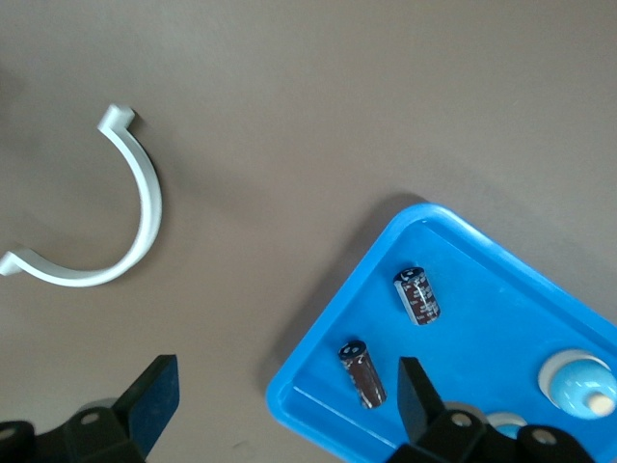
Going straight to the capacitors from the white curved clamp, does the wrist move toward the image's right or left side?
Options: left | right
right

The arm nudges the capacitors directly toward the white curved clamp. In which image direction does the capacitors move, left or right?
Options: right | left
left

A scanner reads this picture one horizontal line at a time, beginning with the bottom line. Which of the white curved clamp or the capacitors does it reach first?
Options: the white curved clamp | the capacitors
the capacitors

